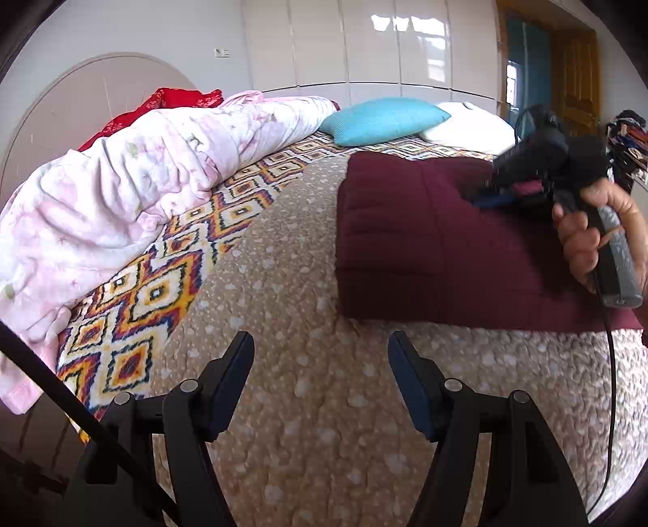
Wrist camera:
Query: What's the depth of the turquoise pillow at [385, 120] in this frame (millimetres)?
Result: approx. 671 millimetres
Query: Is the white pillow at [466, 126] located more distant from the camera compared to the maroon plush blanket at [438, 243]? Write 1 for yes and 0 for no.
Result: 1
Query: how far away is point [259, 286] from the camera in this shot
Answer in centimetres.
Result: approx. 28.0 centimetres
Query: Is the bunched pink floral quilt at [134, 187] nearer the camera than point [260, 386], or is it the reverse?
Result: point [260, 386]
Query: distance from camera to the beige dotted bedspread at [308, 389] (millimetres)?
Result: approx. 187 millimetres
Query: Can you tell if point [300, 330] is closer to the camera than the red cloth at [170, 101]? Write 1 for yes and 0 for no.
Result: 1
